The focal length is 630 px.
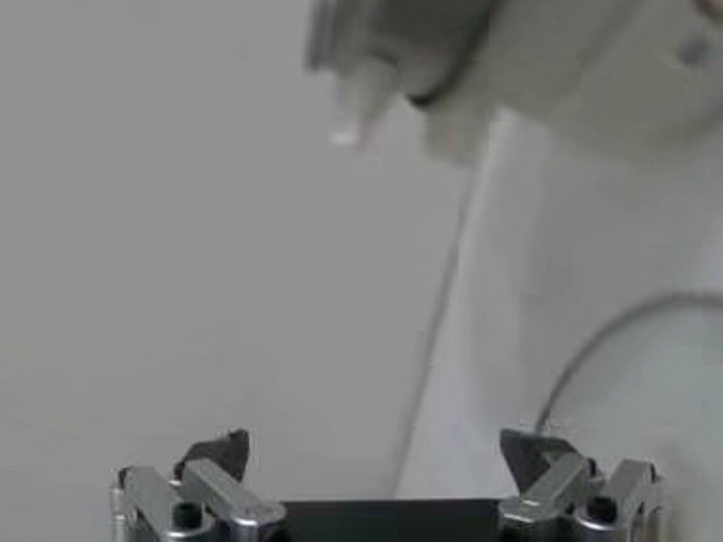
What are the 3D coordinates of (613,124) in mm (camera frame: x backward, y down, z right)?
(-360, -82, 142)

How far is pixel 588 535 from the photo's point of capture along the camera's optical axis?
6.00 inches

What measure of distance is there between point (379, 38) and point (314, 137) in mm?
360

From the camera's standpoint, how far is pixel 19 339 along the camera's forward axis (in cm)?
65.3

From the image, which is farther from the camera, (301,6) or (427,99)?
(301,6)

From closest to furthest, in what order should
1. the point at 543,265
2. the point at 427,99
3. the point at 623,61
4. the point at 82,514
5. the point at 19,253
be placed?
the point at 623,61 → the point at 427,99 → the point at 543,265 → the point at 19,253 → the point at 82,514

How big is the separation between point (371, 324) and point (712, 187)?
0.420 meters

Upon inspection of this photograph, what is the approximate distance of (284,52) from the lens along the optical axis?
0.646m

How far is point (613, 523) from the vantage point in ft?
0.501

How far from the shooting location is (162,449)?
2.280 feet

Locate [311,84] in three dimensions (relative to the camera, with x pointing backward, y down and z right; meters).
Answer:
(-0.655, -0.193, -0.053)

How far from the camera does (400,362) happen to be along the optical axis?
71.8 cm

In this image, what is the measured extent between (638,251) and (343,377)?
0.397 metres

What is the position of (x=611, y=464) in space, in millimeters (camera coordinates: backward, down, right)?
(-364, 113, 146)

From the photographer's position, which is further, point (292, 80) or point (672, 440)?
point (292, 80)

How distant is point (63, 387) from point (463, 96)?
21.53 inches

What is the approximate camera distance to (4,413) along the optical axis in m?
0.663

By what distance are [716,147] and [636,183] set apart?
0.066 metres

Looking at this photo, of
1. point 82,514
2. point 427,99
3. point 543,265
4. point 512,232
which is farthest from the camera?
point 82,514

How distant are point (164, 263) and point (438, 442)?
343mm

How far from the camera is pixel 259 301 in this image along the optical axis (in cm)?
68.3

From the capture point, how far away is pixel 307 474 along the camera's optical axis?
0.723m

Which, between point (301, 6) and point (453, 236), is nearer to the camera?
point (301, 6)
